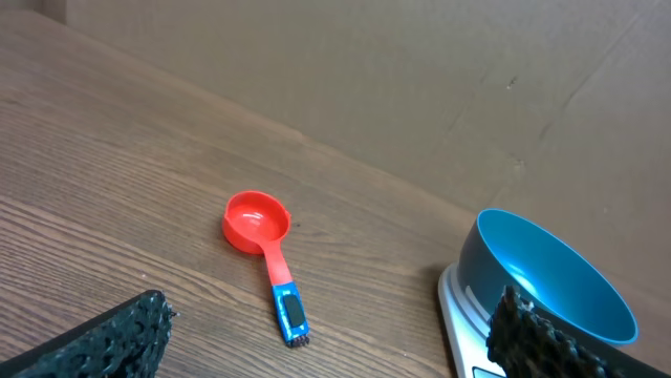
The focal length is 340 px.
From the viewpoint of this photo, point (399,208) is 20.9in away.
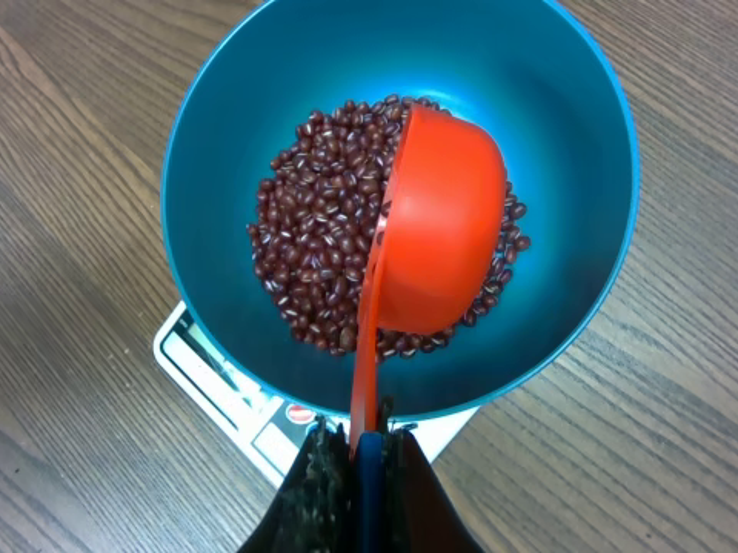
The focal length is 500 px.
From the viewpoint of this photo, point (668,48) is 10.3in away.
